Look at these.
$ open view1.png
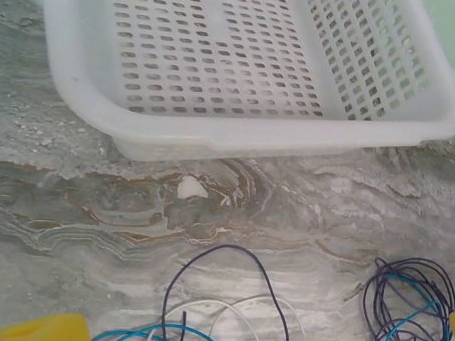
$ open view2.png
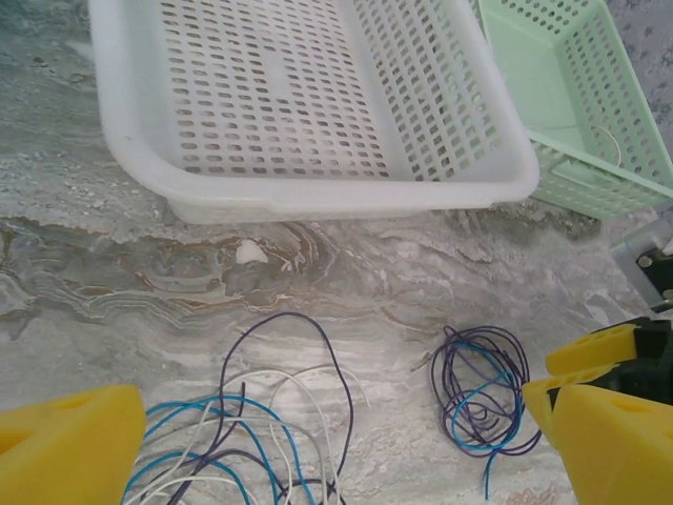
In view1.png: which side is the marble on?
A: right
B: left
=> B
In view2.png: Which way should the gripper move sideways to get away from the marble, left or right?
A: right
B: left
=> A
